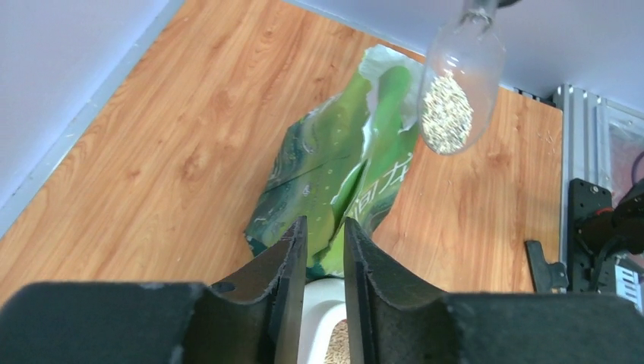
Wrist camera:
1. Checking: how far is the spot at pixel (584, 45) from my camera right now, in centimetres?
56.9 centimetres
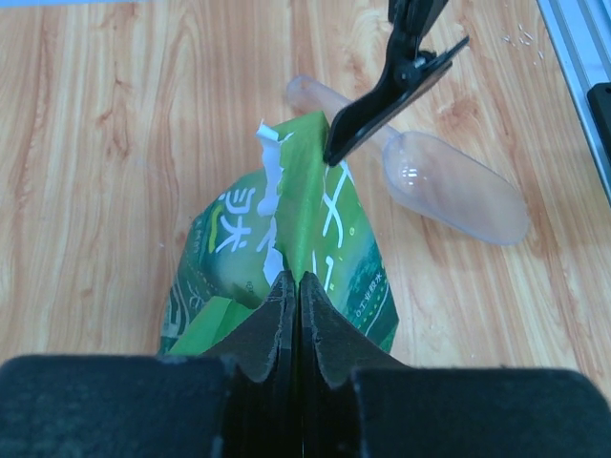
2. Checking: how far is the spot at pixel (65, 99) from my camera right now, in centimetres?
38.0 centimetres
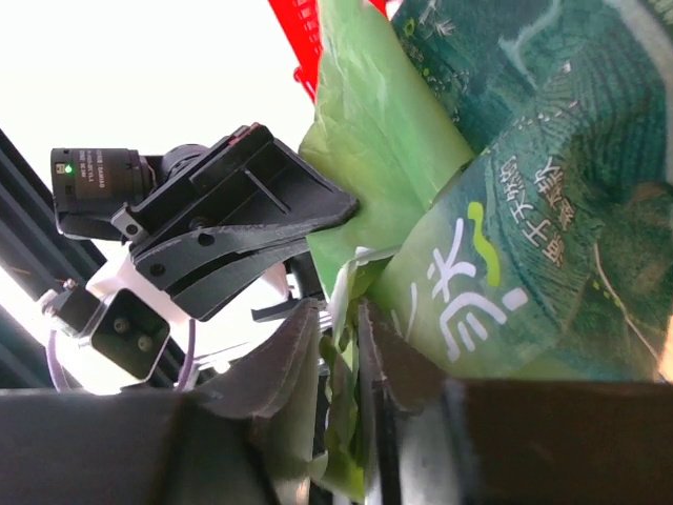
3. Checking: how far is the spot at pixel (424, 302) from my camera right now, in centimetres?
12.9 centimetres
